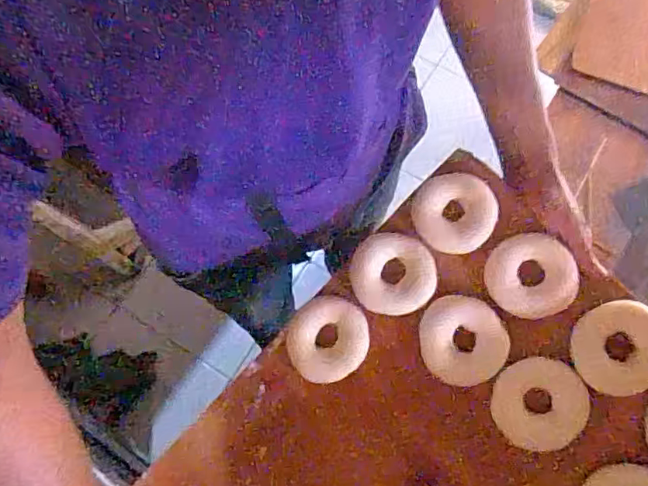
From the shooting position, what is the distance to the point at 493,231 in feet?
1.962

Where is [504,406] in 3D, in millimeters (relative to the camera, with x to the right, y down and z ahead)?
(190, 172, 562)

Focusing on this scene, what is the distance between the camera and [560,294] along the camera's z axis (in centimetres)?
56.5

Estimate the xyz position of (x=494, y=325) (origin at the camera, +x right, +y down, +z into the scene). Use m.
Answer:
(0.184, 0.089, 0.575)

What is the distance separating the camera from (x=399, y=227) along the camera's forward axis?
0.611m

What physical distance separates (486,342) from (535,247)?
116 millimetres

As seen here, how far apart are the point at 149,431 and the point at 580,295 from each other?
1.600ft

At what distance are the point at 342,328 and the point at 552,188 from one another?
10.81 inches

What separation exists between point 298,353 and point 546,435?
274mm

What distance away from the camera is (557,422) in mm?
550

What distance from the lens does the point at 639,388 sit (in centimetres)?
53.5

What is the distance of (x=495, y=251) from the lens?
0.592 m

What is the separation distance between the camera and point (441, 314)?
58.2cm

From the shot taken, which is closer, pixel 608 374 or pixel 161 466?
pixel 608 374

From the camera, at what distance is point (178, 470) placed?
610 millimetres

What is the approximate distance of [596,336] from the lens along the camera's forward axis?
558 mm

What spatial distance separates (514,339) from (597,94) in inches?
22.65

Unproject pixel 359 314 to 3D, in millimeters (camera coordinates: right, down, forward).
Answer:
(40, 79, 598)

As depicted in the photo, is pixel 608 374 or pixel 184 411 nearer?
pixel 608 374

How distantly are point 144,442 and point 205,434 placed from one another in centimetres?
6.4
